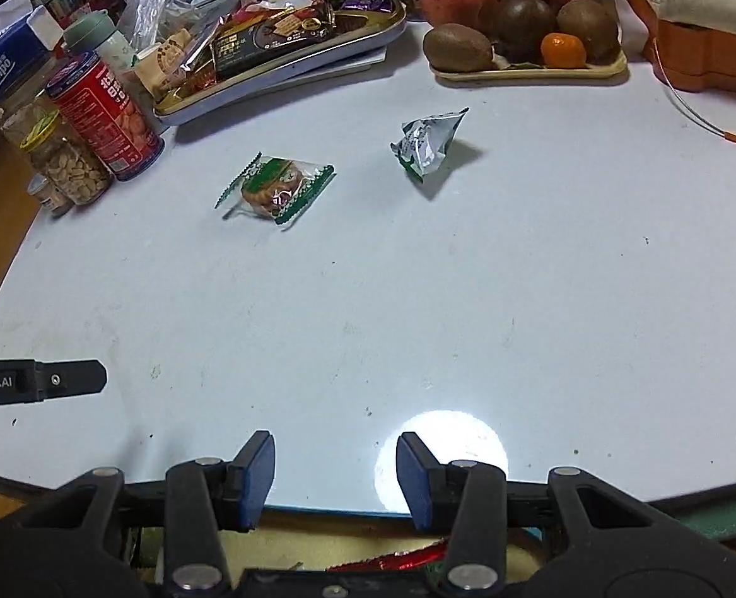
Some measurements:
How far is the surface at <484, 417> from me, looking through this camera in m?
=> approx. 0.234 meters
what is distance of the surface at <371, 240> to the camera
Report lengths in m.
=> approx. 0.325 meters
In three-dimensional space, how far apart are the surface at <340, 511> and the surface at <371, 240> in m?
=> approx. 0.181 meters
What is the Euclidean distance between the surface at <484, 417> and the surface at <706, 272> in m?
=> approx. 0.168 meters
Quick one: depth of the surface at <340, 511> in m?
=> approx. 0.222 meters
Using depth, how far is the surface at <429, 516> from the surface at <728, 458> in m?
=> approx. 0.195 meters
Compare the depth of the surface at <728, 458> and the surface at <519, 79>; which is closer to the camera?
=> the surface at <728, 458>
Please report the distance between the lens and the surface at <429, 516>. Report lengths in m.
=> approx. 0.091 meters
